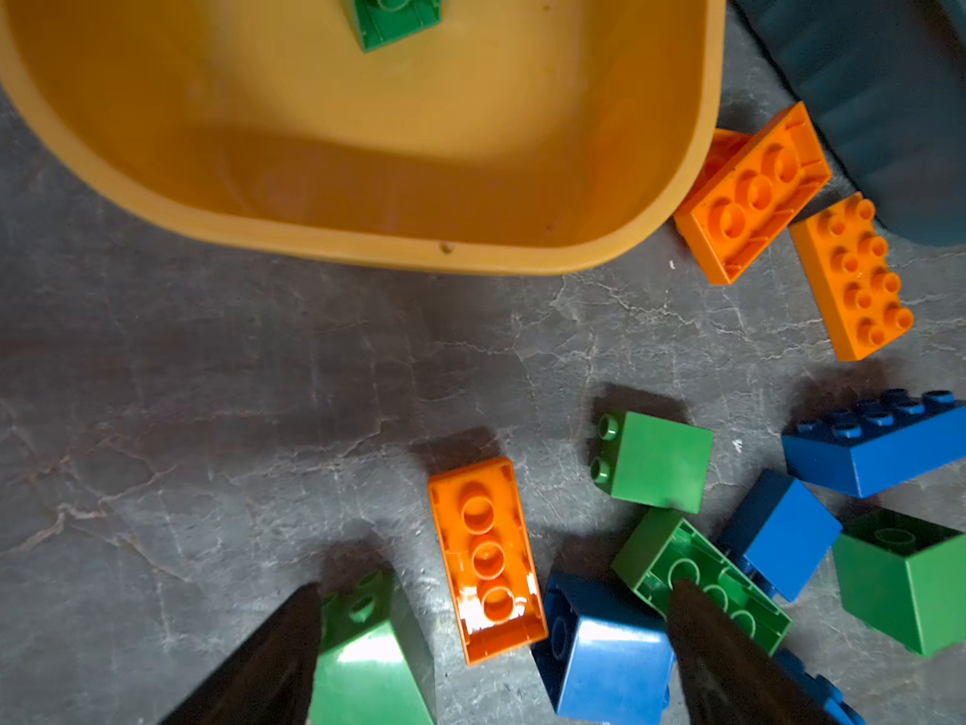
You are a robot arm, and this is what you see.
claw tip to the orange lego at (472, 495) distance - 0.058 meters
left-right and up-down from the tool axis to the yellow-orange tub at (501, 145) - Right 0.005 meters, then up 0.087 meters
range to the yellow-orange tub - 0.162 meters
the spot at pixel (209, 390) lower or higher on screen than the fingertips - Higher
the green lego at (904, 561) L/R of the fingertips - Right
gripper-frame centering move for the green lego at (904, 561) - Right 0.162 meters, then down 0.050 meters
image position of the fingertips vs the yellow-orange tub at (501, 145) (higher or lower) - Lower
